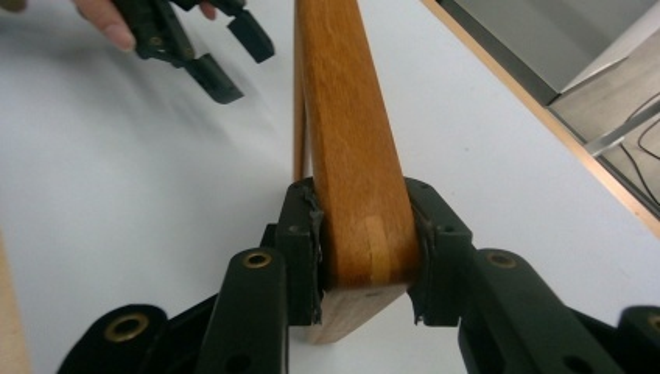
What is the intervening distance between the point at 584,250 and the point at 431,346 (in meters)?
0.194

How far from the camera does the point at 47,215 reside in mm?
221

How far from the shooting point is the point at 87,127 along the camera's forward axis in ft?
0.845

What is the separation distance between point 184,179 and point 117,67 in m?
0.127

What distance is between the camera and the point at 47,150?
241 mm

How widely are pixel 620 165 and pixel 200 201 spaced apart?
188.2cm

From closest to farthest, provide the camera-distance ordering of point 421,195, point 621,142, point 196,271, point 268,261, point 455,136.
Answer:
point 268,261, point 421,195, point 196,271, point 455,136, point 621,142

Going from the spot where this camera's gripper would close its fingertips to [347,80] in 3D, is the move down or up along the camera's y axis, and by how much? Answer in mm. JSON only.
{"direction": "up", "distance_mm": 40}

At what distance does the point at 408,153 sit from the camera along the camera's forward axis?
0.325 meters

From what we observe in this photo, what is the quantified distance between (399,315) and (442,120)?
8.37 inches

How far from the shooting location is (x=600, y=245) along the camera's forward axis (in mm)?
325

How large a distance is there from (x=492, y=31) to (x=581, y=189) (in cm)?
155.8

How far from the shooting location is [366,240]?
8.2 centimetres

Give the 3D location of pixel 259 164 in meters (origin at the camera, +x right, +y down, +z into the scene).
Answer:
(-0.058, -0.018, 0.280)

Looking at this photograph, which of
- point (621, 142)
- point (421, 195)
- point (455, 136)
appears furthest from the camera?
point (621, 142)

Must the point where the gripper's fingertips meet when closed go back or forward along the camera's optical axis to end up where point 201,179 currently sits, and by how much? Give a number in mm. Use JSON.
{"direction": "forward", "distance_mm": 148}

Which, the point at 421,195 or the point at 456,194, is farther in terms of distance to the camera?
the point at 456,194

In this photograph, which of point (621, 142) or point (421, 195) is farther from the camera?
point (621, 142)

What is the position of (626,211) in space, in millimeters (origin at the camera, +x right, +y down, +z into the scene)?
(319, 26, 361)

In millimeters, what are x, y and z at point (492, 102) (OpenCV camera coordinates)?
(193, -100, 399)

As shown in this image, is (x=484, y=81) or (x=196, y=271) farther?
(x=484, y=81)

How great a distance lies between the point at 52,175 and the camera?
0.767ft

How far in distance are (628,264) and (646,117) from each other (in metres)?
1.486

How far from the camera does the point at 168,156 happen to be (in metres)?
0.263

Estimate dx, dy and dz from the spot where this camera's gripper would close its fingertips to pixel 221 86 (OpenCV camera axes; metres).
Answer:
(-0.086, -0.078, 0.130)

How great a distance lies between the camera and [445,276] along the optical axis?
7.8 cm

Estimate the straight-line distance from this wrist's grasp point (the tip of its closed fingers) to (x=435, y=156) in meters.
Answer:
0.242
